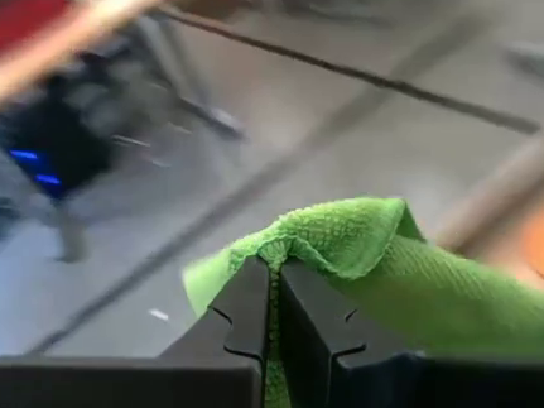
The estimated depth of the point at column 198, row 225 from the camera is 2.0 m.
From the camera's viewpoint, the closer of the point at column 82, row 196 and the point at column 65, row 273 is the point at column 65, row 273.
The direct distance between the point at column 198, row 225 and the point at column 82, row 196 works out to 1.1 m.
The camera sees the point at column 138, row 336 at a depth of 1.7 m.
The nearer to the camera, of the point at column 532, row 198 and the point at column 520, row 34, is the point at column 532, row 198.
